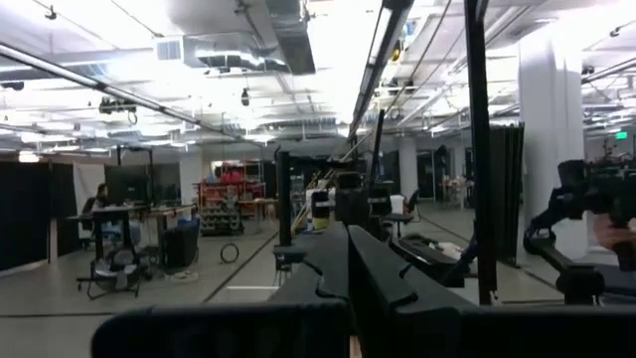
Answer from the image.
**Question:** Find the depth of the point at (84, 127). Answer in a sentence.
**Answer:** The point at (84, 127) is at a depth of 4.63 meters.

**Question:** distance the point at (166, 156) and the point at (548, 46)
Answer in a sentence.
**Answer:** In the real scene, the point at (166, 156) and the point at (548, 46) are separated by 5.02 meters, point to point.

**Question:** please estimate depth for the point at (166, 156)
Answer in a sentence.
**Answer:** The camera depth at the point at (166, 156) is 4.82 meters.

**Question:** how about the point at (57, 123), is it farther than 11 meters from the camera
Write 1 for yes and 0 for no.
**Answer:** 0

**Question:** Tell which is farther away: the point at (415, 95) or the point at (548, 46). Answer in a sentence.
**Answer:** Comparing the point at (548, 46) and the point at (415, 95), the more distant object is the point at (415, 95).

